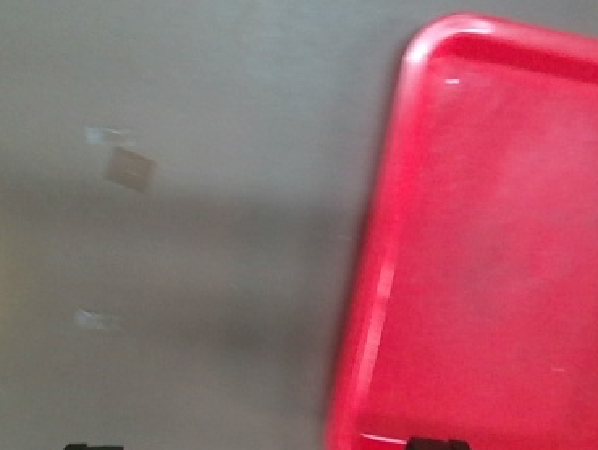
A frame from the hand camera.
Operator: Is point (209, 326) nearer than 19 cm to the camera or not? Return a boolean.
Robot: False
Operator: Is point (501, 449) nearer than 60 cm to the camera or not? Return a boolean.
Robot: True
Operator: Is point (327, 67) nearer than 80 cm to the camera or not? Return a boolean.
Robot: True
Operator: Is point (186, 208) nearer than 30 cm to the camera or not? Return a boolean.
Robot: False
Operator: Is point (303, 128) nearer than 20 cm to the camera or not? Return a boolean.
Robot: False
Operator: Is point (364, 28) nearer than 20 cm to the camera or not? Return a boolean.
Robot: False
